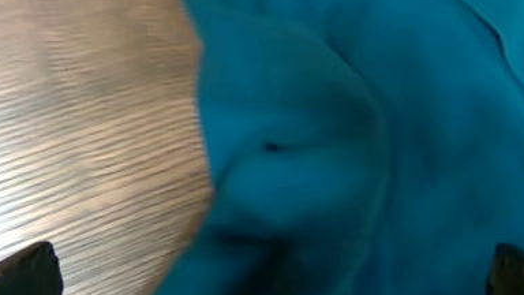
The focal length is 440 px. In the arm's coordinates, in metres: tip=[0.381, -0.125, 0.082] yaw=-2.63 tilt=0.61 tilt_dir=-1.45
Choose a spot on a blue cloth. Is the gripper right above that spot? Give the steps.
Blue cloth: pixel (450, 8)
Spot straight below the gripper: (216, 208)
Error right in the image: about 0.115 m
Error up in the image: about 0.097 m
Image right, in the arm's axes = (cos(yaw), sin(yaw)) = (cos(-2.63), sin(-2.63)) = (-0.872, -0.490)
Image up, in the arm's axes = (-sin(yaw), cos(yaw)) = (0.490, -0.872)
Move = error right * image right + error up * image up = 0.115 * (-0.872, -0.490) + 0.097 * (0.490, -0.872) = (-0.053, -0.141) m
New position = tip + move = (0.381, -0.125) + (-0.053, -0.141) = (0.328, -0.266) m
Length of the move = sqrt((-0.053)^2 + (-0.141)^2) = 0.151 m
Lined up (within 0.02 m)? 0.151 >= 0.02, so no
